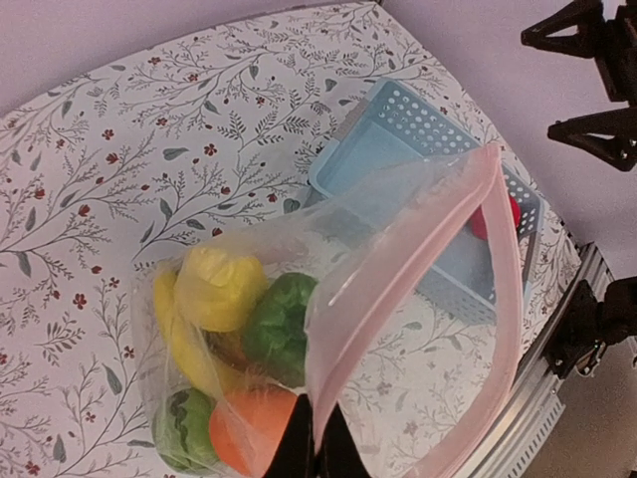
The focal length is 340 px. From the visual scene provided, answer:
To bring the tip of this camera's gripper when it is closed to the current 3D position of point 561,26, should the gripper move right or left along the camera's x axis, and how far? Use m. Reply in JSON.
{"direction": "right", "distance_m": 0.194}

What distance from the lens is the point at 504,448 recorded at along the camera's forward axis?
1.166 ft

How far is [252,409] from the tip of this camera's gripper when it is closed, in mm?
154

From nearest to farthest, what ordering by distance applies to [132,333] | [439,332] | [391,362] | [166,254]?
[132,333] < [166,254] < [391,362] < [439,332]

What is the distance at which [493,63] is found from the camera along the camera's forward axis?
0.548 metres

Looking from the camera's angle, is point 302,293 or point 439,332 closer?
point 302,293

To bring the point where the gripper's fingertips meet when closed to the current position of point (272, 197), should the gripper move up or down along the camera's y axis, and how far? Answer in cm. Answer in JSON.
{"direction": "up", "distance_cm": 9.5}

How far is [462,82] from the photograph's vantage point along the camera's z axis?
0.624m

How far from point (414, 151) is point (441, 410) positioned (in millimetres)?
357

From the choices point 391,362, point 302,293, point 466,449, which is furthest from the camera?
point 391,362

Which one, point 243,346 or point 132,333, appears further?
point 132,333

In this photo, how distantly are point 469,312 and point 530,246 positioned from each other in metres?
0.130

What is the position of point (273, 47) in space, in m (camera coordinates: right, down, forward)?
(-0.068, -0.303, 0.490)

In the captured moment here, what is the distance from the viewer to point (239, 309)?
23.5cm

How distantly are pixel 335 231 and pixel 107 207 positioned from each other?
0.871ft

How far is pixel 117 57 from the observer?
0.422 m

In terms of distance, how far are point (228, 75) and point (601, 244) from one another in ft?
2.563

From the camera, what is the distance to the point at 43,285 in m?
0.291

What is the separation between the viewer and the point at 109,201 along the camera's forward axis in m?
0.344

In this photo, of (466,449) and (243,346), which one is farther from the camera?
(243,346)

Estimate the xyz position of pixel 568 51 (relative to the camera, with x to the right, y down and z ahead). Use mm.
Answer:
(218, -157, 206)

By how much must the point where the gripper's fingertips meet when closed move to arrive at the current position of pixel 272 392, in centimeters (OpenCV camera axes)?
(-3.1, 6.2, 13.1)

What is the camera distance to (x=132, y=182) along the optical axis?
359mm

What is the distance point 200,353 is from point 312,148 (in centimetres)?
29.3

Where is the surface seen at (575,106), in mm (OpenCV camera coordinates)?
(472, -233, 460)

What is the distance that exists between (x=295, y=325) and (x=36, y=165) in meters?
0.390

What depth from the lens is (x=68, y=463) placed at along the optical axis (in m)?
0.234
